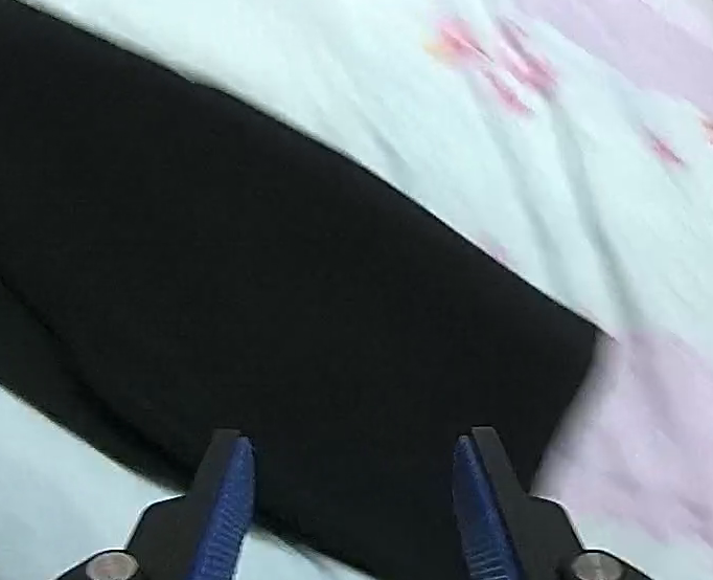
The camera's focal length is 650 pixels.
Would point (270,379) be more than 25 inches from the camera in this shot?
No
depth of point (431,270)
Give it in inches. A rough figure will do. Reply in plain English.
Point (431,270) sits 14 inches from the camera.
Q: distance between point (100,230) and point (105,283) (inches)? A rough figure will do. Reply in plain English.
Taking depth into account, point (100,230) and point (105,283) are 1 inch apart.
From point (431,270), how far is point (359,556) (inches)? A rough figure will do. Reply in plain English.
The straight-line distance between point (431,270) and point (359,556) is 6 inches.
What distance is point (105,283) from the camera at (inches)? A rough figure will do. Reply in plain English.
The camera sees point (105,283) at a depth of 11 inches.
